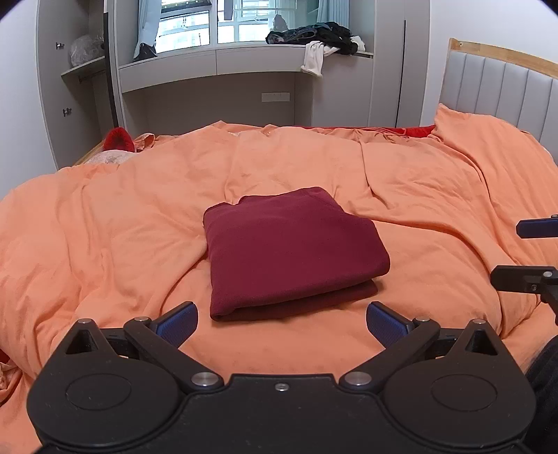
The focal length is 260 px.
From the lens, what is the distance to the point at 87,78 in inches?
56.05

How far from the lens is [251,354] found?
9.23 inches

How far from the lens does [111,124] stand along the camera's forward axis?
186.5 cm

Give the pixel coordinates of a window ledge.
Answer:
[244,52]

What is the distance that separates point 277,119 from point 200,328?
232.7 centimetres

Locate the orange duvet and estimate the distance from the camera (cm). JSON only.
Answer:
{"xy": [122, 216], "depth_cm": 43.1}

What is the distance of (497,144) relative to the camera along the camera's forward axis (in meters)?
0.632

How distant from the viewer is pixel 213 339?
9.56 inches

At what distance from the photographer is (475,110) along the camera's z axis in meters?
1.086

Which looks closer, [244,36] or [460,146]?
[460,146]

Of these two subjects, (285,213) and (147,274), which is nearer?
(147,274)

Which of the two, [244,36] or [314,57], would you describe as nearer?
[314,57]

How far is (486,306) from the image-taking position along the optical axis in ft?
0.907

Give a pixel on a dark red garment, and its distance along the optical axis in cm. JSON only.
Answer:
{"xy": [293, 251], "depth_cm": 30.9}

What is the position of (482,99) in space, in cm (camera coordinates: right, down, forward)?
(115.7, -82.2, 100.1)

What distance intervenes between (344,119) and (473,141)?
1.298 metres

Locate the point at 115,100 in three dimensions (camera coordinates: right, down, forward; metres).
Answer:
(-1.087, -0.920, 1.252)

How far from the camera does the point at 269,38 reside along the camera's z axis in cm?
149.0

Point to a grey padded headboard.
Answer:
[498, 84]

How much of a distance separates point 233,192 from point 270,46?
1.472 meters

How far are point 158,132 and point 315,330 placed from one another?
2.379 meters
